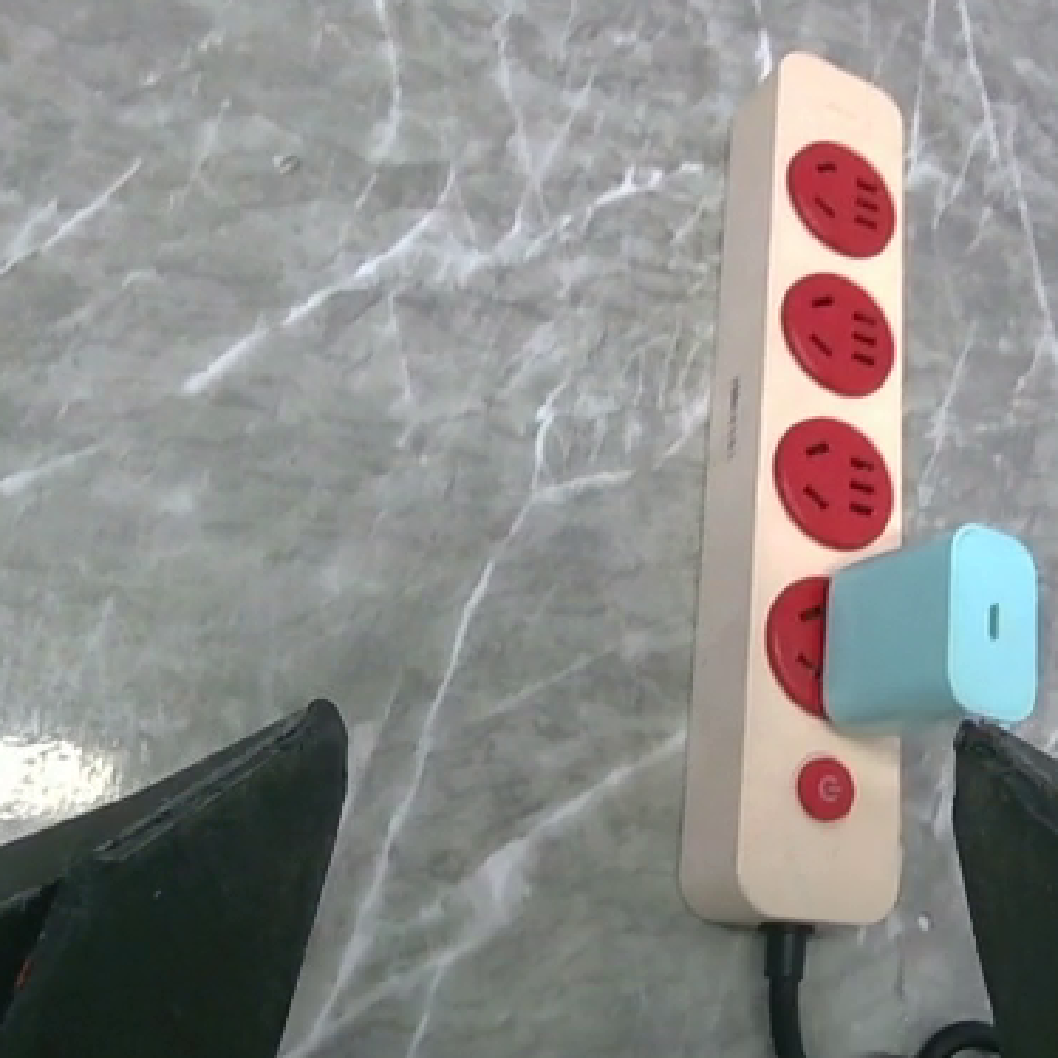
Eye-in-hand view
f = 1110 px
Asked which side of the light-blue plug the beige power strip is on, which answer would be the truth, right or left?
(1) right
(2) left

2

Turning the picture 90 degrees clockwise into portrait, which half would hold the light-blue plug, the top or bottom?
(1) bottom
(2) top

1

